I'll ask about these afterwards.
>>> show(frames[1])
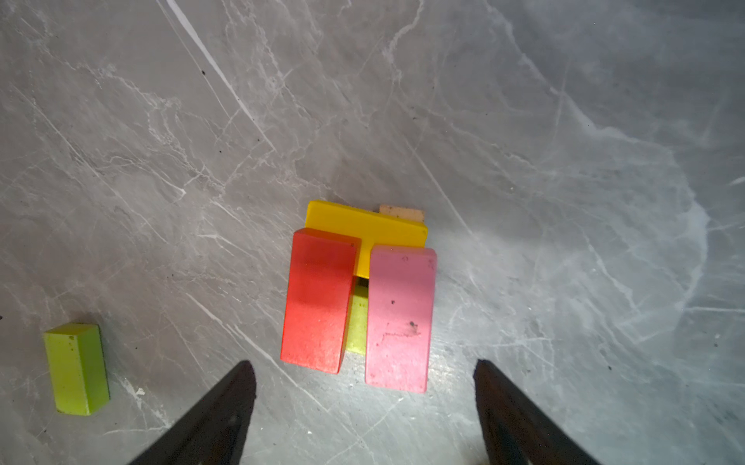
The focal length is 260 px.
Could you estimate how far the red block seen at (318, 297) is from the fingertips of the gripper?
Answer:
approximately 0.038 meters
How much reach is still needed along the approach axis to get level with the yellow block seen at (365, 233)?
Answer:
approximately 0.051 meters
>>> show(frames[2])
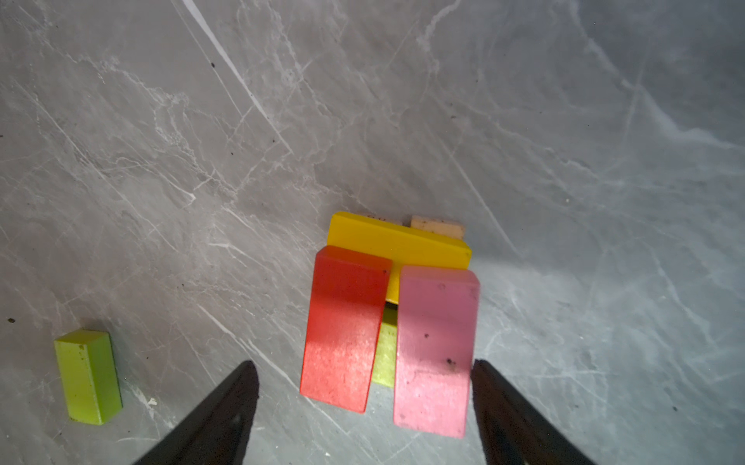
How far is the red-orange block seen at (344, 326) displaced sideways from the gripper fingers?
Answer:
left: 0.006 meters
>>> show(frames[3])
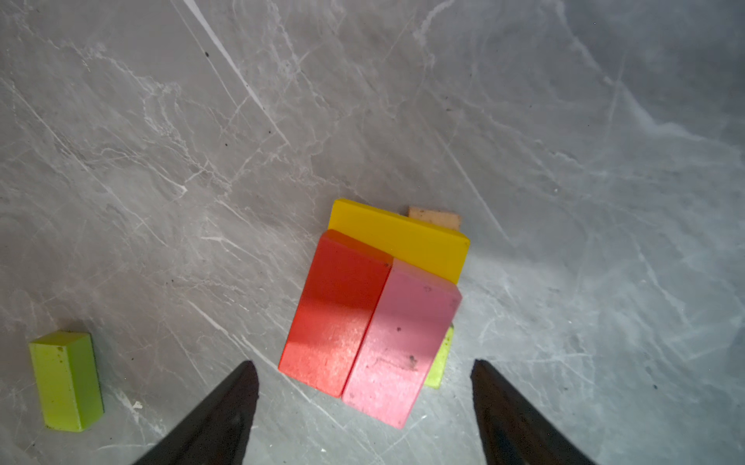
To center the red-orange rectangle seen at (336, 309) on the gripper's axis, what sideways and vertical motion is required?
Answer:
left: 0.010 meters, then up: 0.012 meters
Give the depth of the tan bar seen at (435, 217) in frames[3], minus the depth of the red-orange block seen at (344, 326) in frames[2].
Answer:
0.020 meters
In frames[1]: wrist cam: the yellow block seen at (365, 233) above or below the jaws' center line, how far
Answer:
up: 0.027 meters
